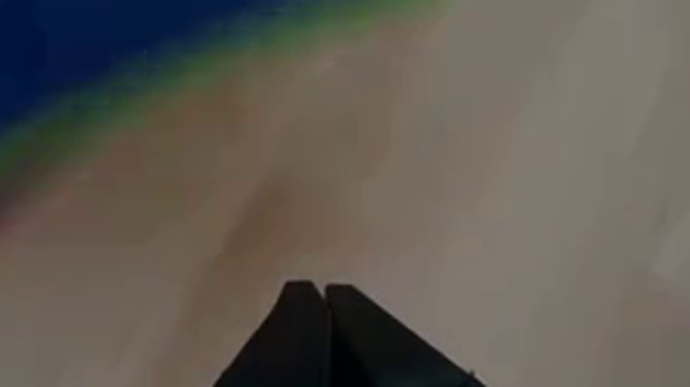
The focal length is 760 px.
Operator: what depth is the surface at (182, 136) at
Use cm. Roughly is fine. Number only.
Robot: 16
Operator: Tell me which of the surface at (516, 162) and the surface at (131, 124) is more distant from the lens.
Robot: surface at (516, 162)
Operator: How far off is the surface at (369, 1) from whoever took this picture in cm? Roughly is fine. Number only.
Robot: 16
Operator: Estimate the distance from the camera to the surface at (248, 61). Use cm. Roughly is fine. Number only.
Robot: 16
